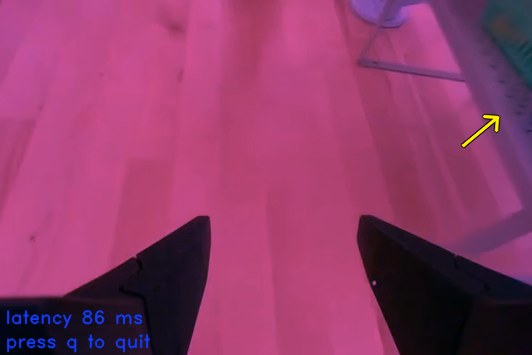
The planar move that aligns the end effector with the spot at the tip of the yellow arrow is 156 mm to the right and 15 mm up.
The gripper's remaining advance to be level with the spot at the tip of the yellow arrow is 127 mm.
